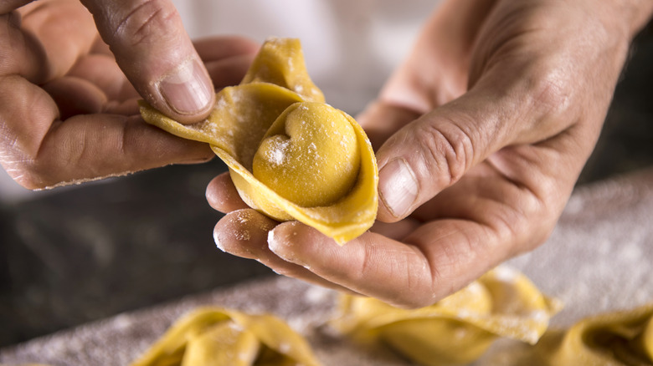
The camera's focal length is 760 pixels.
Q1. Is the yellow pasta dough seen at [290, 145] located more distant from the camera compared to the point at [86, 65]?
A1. No.

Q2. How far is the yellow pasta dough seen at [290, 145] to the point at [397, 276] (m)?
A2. Looks like 0.060 m.

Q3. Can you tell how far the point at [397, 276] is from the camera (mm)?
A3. The camera is 265 mm from the point at [397, 276].

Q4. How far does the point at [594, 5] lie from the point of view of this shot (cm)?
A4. Looks like 33.0 cm.

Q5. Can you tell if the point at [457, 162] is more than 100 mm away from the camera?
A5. Yes.

